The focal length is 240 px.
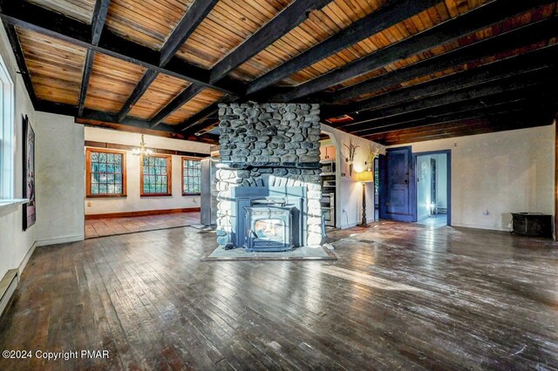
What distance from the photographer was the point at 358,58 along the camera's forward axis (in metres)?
3.11

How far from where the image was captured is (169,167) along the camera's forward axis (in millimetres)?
9844

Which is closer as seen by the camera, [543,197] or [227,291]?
[227,291]

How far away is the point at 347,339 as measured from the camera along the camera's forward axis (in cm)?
176

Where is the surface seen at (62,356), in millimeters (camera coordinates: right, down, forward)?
(-1454, 1149, 1588)

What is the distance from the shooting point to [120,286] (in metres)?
2.71

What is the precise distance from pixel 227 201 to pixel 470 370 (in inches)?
140

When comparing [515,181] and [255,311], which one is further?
[515,181]

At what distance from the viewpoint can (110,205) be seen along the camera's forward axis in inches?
334

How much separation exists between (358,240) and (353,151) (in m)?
2.77

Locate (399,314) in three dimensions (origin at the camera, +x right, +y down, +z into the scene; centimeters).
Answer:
(107, 114, 209)

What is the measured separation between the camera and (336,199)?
633 cm

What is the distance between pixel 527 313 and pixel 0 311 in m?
4.61

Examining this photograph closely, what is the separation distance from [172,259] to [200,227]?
111 inches

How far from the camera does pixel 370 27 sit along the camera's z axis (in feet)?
7.65

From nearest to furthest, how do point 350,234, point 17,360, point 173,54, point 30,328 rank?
point 17,360 < point 30,328 < point 173,54 < point 350,234

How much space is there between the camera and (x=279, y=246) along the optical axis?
13.0ft

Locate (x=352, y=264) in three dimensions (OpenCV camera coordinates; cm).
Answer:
(108, 115, 346)

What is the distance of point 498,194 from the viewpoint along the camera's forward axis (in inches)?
244

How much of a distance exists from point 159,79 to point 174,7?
1821 mm

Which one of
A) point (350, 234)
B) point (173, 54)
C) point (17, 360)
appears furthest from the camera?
point (350, 234)

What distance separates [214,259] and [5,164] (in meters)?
2.62
